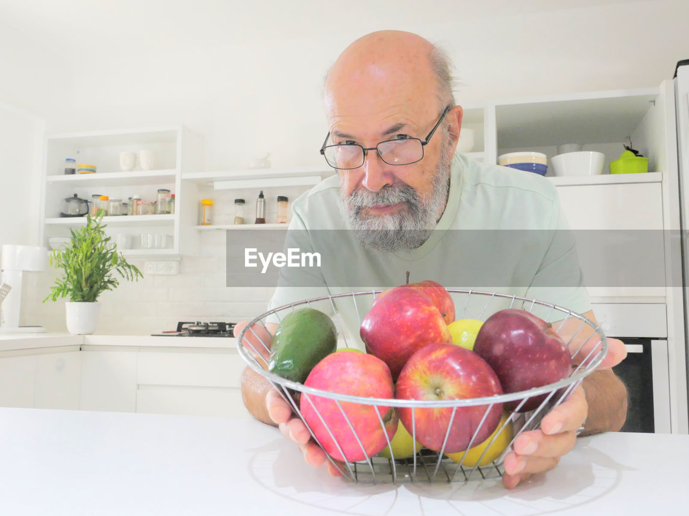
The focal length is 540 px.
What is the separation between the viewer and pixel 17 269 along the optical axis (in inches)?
116

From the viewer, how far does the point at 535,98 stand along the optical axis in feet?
8.43

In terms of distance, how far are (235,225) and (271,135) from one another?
64 centimetres

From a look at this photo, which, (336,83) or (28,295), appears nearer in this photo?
(336,83)

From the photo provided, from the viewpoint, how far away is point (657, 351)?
2.33 metres

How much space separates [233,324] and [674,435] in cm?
275

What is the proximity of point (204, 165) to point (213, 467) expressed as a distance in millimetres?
3153

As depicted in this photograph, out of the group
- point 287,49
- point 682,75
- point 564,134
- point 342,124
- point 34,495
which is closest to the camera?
point 34,495

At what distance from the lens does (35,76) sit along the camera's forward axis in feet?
11.5

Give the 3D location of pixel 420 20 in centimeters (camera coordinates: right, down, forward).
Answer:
(45, -142, 322)

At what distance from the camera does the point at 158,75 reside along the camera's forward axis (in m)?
3.66

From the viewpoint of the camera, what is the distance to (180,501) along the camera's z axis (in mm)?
423

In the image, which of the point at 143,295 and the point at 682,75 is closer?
the point at 682,75

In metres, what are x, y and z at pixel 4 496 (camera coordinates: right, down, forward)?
(-0.27, 0.19, 0.43)

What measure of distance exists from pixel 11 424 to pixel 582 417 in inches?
26.4

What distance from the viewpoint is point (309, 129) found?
3353mm

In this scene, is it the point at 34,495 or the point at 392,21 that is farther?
the point at 392,21

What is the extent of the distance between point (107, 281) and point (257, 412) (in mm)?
2465

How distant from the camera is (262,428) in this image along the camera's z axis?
716 mm

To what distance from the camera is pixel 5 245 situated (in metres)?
3.14

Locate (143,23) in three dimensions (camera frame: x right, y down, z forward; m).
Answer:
(-1.22, -1.42, 3.24)

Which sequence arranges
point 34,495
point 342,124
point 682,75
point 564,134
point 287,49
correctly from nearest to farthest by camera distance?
point 34,495
point 342,124
point 682,75
point 564,134
point 287,49

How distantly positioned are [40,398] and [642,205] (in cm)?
288
